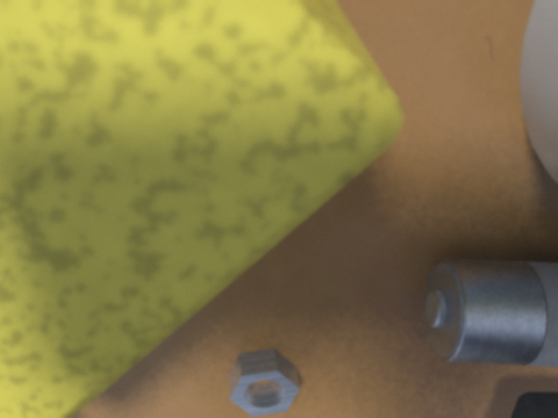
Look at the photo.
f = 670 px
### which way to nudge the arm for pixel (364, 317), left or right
Right.

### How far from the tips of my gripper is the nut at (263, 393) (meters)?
0.010 m from the fingertips.

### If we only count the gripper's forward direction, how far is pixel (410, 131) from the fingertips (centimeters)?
Estimated 1.0 cm.

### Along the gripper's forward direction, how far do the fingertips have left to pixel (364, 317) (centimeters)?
Close to 1.1 cm.

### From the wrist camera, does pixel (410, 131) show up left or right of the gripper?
Should be right.

